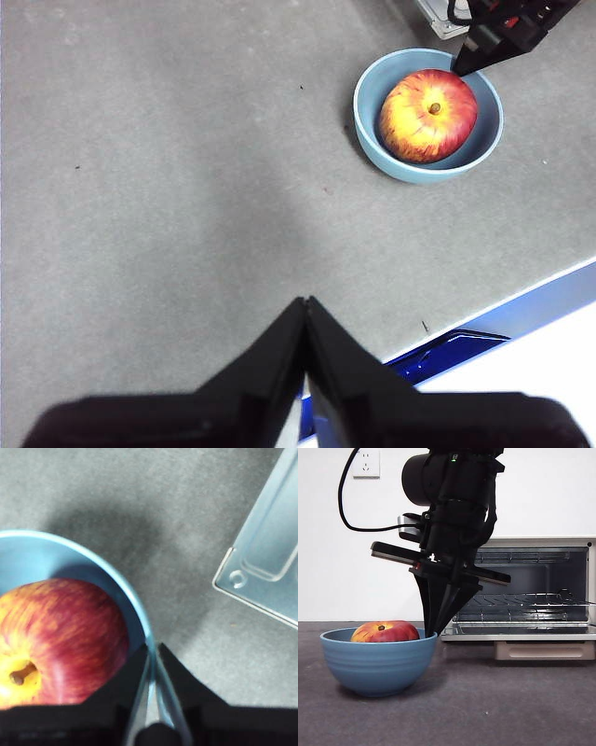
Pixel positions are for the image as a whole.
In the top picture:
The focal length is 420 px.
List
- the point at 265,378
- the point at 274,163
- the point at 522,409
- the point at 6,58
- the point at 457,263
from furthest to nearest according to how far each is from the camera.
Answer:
the point at 6,58, the point at 274,163, the point at 457,263, the point at 265,378, the point at 522,409

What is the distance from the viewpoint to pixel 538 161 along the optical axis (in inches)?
15.18

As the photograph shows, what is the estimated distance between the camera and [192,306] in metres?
0.34

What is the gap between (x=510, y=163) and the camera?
384mm

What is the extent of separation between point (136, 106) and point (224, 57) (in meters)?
0.10

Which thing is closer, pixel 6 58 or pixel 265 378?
pixel 265 378

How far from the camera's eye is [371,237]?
0.36 metres

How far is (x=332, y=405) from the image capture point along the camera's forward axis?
0.08 m

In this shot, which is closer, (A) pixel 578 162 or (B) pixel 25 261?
(B) pixel 25 261

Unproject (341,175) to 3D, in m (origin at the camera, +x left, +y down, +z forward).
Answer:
(-0.033, -0.045, 0.379)

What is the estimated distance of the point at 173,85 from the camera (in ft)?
1.34

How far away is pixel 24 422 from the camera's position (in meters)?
0.31

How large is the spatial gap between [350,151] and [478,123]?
0.11m

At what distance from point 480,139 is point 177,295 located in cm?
27.6

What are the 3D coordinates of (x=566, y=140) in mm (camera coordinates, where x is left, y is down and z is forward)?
(-241, -78, 393)

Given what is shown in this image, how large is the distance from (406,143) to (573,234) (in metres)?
0.17

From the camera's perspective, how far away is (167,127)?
0.39 m
